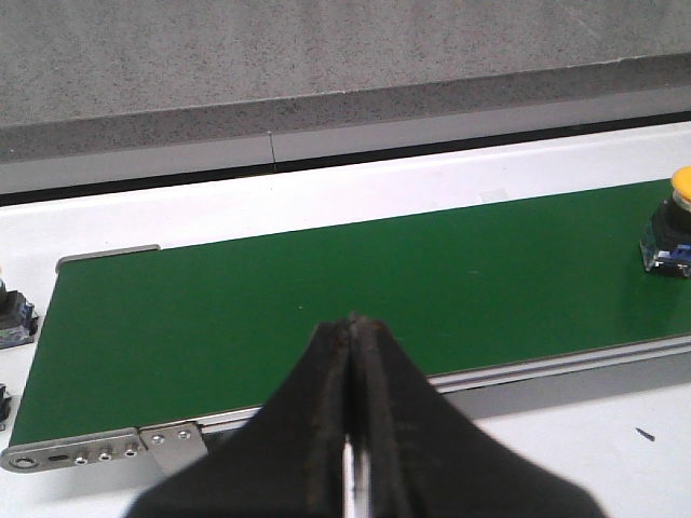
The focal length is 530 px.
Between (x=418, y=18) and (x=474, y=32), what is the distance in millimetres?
74

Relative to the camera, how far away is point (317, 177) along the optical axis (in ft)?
1.937

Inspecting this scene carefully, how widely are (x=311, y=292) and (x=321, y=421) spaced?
12.19 inches

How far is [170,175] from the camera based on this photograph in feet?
1.923

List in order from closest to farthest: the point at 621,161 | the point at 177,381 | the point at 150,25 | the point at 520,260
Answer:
the point at 177,381
the point at 520,260
the point at 621,161
the point at 150,25

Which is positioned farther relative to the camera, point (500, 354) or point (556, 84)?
point (556, 84)

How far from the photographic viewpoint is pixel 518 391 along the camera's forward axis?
0.401 metres

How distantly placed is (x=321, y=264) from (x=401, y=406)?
0.325m

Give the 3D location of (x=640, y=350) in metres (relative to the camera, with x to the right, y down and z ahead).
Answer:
(0.193, 0.075, 0.350)

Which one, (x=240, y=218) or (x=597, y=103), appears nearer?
(x=240, y=218)

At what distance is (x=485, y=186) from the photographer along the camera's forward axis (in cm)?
56.8

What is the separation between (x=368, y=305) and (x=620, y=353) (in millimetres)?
167

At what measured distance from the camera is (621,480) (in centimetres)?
35.1

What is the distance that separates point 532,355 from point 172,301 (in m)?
0.251

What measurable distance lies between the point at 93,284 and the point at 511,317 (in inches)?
11.98

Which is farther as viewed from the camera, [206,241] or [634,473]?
[206,241]

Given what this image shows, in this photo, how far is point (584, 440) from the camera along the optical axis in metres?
0.371

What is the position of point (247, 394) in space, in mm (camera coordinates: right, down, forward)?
(-61, 99, 330)

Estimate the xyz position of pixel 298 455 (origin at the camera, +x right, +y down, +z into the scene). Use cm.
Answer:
(-0.6, 2.8, 6.8)

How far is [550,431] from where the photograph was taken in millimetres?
378

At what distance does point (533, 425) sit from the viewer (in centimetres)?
38.1

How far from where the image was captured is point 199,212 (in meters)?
0.553

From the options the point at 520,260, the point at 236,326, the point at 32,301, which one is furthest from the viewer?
the point at 32,301
